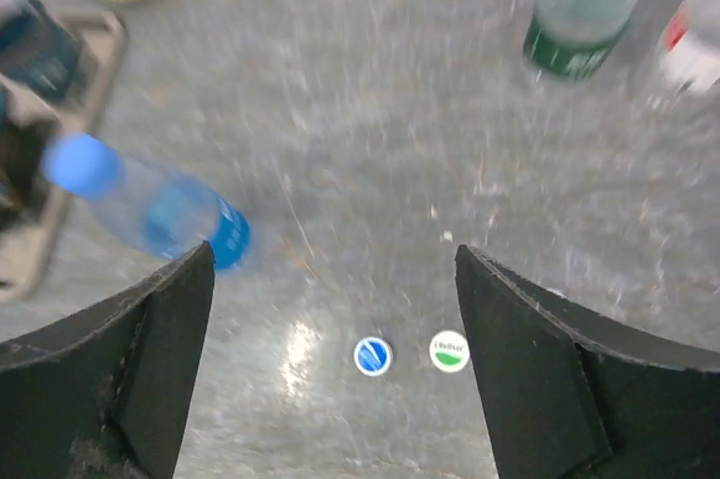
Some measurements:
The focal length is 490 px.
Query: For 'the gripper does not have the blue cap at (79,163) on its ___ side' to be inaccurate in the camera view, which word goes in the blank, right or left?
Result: Left.
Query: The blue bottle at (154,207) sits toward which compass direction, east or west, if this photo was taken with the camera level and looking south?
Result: East.
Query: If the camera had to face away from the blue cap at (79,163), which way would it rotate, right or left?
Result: Right.
